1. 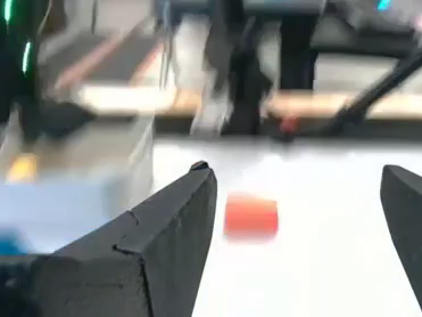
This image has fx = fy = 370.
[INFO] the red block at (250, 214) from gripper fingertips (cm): 31.2
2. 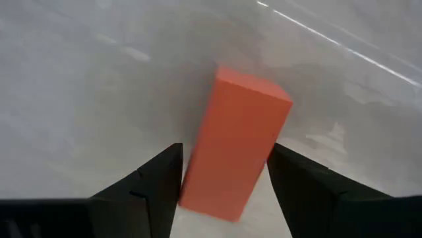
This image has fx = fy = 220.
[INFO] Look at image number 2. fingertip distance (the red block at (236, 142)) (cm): 2.9
